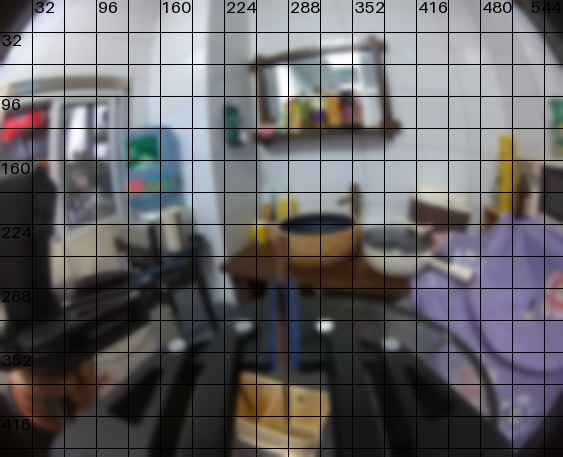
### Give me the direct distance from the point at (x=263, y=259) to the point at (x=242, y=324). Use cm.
Roughly 90.2 cm in a straight line.

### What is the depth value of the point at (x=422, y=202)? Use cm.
Maybe 74.7 cm.

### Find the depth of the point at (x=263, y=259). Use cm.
I'd say 97.1 cm.

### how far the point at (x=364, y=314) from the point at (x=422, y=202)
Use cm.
I'd say 52.3 cm.

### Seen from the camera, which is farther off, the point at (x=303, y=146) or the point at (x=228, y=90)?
The point at (x=303, y=146) is further away.

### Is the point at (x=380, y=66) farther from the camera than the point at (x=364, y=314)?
yep

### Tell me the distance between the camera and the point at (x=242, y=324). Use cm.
7.8 cm or so.

